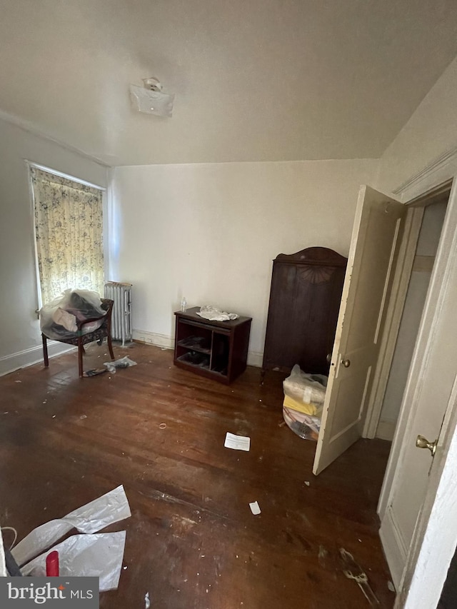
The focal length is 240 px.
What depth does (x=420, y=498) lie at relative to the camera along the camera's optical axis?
1.06m

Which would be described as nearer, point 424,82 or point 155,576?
point 155,576

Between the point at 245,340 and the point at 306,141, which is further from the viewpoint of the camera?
the point at 245,340

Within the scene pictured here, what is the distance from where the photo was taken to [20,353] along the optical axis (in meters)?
2.76

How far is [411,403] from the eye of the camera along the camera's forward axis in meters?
1.24

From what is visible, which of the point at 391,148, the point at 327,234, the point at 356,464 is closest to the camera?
the point at 356,464

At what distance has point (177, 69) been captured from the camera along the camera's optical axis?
155cm

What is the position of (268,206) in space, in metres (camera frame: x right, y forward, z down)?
(0.49, 2.96, -1.21)

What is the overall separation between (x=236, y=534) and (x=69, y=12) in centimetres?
285

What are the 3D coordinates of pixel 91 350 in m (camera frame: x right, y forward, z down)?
(-1.94, 3.38, 0.66)

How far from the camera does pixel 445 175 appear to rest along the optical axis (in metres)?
1.20

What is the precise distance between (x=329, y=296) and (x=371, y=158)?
1577 millimetres

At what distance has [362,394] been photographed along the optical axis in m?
1.90

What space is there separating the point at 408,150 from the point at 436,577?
2334 millimetres

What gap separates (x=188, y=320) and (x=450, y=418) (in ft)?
8.27

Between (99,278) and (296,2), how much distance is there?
3.61m

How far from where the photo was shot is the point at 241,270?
3.18 m

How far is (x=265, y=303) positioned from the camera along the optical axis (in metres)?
3.12

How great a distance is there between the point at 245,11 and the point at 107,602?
2.71 metres

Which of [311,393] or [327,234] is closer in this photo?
[311,393]

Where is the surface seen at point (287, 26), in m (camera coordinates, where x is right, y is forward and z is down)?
(0.30, 1.20, -1.39)

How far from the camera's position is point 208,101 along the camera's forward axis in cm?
184

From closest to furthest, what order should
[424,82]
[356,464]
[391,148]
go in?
[424,82]
[356,464]
[391,148]
